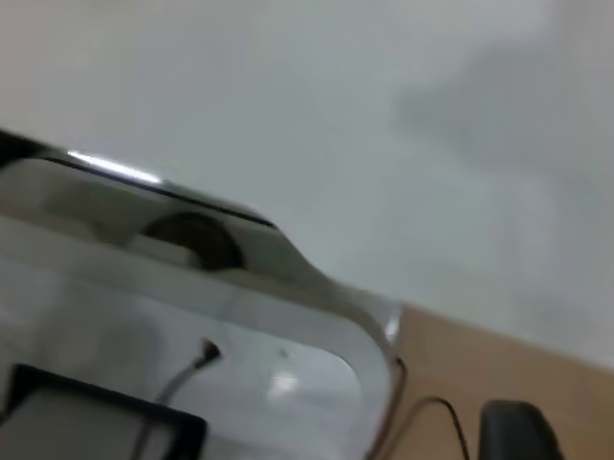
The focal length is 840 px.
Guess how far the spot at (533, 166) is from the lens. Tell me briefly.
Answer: About 42.6 cm.
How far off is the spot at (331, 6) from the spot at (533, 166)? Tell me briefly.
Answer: That's roughly 12.9 cm.
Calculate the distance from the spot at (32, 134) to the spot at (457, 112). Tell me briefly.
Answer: ~22.9 cm
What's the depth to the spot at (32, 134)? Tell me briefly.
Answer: Approximately 46.2 cm.
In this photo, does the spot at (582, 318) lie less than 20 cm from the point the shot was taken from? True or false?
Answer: False.
